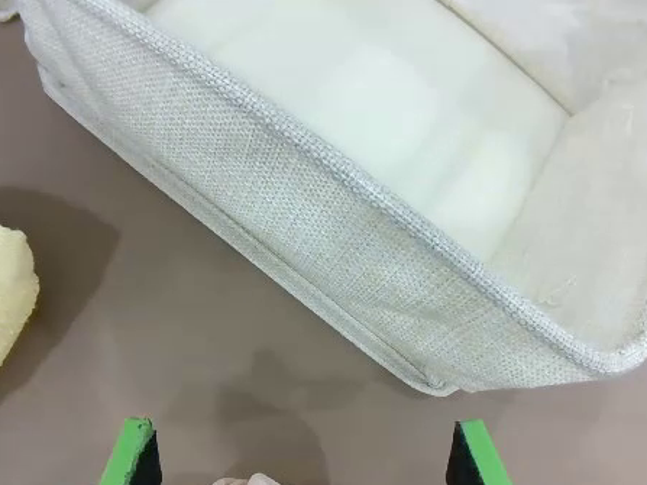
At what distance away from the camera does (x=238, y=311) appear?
24.3 centimetres

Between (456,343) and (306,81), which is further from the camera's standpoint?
(306,81)

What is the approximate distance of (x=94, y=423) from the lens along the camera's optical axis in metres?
0.220

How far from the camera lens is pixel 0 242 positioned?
168mm

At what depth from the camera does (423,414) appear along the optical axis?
0.251m

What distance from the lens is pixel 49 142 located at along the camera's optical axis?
24.0cm

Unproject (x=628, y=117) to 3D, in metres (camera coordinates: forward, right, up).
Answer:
(0.243, 0.163, 0.070)

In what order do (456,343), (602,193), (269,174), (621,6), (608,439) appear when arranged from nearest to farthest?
(269,174), (456,343), (602,193), (621,6), (608,439)

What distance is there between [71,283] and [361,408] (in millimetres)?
154

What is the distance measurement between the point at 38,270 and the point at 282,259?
0.120m

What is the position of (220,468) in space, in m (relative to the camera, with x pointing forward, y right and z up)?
(0.228, -0.049, -0.106)

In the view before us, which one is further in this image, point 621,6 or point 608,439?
point 608,439

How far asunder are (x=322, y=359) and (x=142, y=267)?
97 mm

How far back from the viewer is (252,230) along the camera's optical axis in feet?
0.687

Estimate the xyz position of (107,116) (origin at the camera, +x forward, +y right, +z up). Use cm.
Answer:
(21.1, -9.4, 5.6)

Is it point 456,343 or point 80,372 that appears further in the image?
point 80,372

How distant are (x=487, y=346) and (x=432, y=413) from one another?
10.0 centimetres

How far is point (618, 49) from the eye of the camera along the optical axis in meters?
0.259

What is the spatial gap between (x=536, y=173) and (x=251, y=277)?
17.5 cm

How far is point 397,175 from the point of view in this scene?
0.270 m

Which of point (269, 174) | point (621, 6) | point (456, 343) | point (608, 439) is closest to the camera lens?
point (269, 174)

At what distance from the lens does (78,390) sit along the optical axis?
22.1cm

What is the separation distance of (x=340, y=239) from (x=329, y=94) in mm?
130
